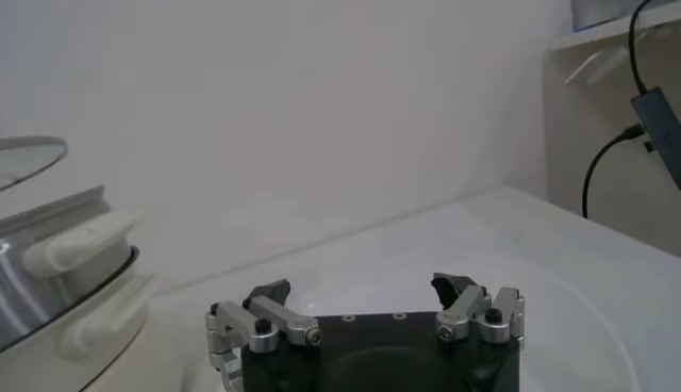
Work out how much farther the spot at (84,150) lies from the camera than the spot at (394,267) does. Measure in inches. 3.6 inches
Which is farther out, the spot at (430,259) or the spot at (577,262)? The spot at (430,259)
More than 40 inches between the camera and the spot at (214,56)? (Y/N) N
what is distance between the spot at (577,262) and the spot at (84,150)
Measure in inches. 27.9 inches
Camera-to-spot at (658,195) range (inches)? 21.8 inches
